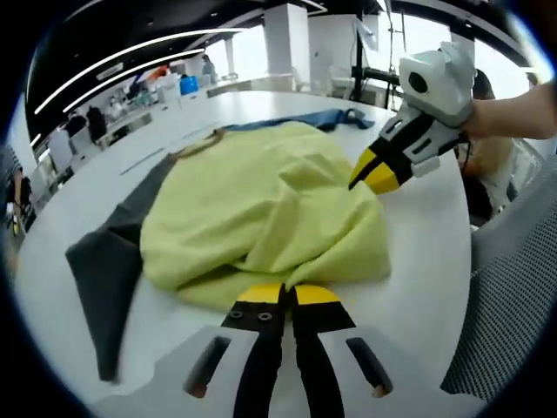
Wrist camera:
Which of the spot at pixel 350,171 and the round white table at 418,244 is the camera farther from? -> the spot at pixel 350,171
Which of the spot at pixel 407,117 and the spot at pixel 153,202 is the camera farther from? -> the spot at pixel 153,202
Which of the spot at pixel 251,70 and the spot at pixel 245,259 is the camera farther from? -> the spot at pixel 251,70
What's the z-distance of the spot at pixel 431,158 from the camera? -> 4.9 inches
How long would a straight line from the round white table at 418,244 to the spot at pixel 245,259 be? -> 6.0 inches
